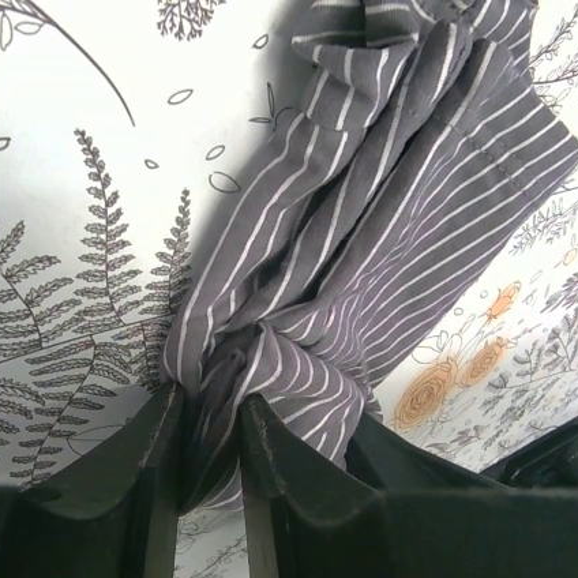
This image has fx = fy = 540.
find the forward offset of the striped cloth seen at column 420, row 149 from the fingertips along the gripper's axis
Answer in cm. Format: JSON
Answer: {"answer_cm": 3.1}
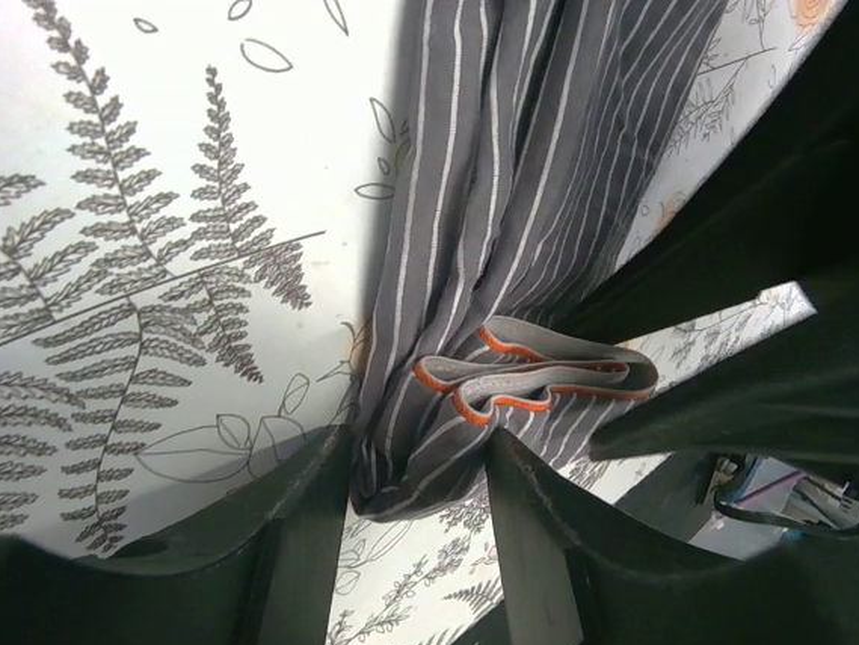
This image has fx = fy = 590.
find the forward offset of the striped cloth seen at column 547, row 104 from the fingertips along the gripper's axis
Answer in cm. Format: JSON
Answer: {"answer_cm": 5.5}
